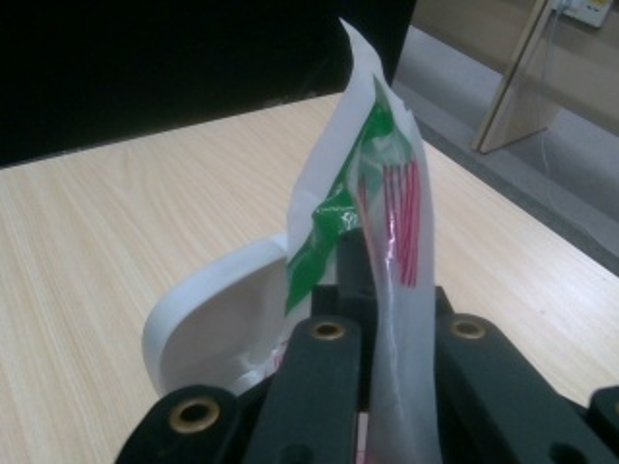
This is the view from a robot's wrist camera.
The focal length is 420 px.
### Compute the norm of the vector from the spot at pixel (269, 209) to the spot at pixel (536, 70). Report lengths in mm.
1424 mm

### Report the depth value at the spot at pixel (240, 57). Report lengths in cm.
90.1 cm

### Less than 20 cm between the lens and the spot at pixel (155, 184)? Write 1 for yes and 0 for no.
0

